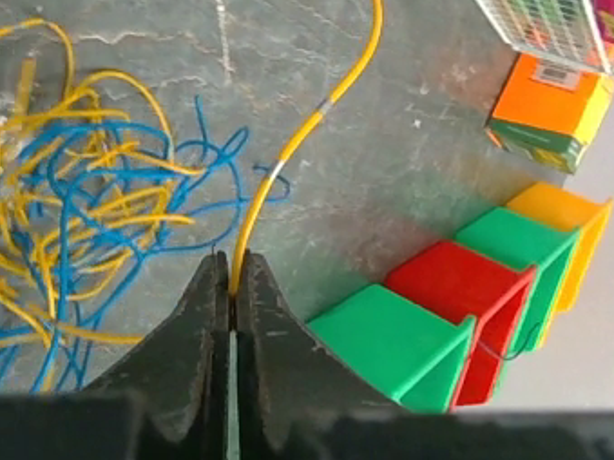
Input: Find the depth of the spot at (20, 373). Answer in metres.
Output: 0.278 m
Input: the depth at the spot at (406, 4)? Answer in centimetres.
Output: 40.6 cm
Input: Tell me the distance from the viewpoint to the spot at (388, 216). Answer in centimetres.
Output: 51.3 cm
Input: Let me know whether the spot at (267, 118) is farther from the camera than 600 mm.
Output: no
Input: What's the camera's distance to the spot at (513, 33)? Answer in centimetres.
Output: 53.2 cm
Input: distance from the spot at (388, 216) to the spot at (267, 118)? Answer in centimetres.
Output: 19.3 cm
